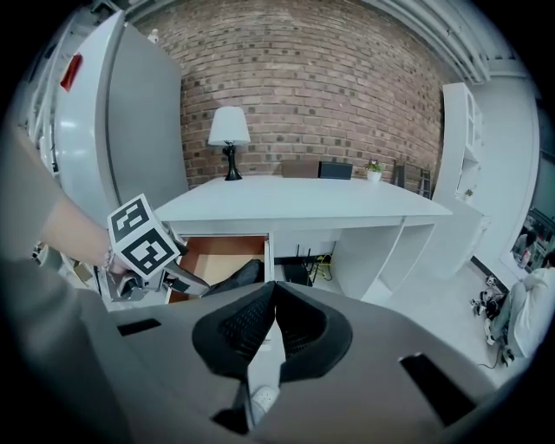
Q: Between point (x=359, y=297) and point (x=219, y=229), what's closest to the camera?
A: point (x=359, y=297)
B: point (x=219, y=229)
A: B
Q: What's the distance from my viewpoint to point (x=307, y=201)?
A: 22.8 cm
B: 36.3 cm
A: B
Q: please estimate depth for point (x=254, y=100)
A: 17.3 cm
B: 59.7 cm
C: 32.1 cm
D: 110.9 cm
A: B
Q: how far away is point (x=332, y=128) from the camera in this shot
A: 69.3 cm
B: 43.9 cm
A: A
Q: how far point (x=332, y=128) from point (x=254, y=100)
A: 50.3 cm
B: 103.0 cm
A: A
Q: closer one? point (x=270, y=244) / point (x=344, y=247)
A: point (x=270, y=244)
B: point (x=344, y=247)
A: A
